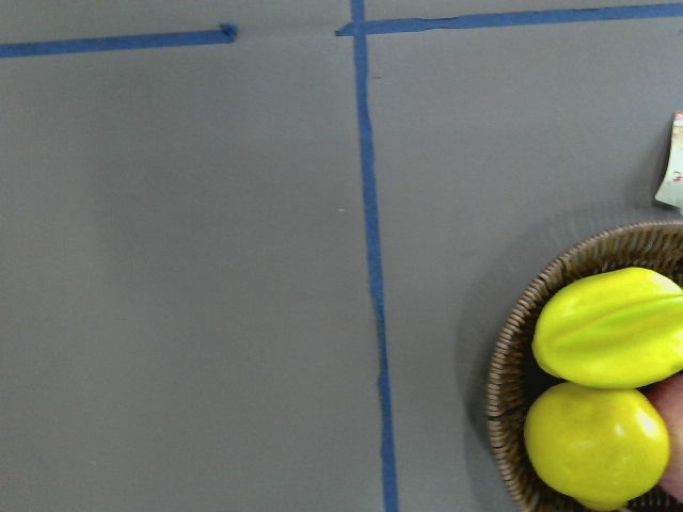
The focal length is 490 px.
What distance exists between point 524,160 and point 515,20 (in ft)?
0.34

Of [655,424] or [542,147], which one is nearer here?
[655,424]

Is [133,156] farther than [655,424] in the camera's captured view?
Yes

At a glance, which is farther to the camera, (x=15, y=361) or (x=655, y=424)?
(x=15, y=361)

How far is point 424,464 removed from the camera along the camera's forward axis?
1.126ft

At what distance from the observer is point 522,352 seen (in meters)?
0.33

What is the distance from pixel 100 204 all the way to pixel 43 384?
130 millimetres

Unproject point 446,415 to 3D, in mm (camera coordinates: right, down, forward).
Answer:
(73, 113, 346)

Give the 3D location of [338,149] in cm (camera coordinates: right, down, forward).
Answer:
(-0.3, -7.5, 35.3)

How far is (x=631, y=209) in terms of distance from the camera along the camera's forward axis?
35.8 centimetres

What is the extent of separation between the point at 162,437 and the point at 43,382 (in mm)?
90

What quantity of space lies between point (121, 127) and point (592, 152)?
0.34m

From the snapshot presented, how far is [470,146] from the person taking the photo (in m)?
0.36

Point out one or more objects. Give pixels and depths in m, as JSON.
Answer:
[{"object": "starfruit", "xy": [608, 325], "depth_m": 0.283}, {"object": "lemon", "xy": [592, 442], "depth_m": 0.275}]

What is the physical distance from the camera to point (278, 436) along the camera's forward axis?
34.2cm

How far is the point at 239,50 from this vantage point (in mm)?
354

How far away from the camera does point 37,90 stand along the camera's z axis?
13.67 inches

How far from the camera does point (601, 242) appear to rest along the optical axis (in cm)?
31.1
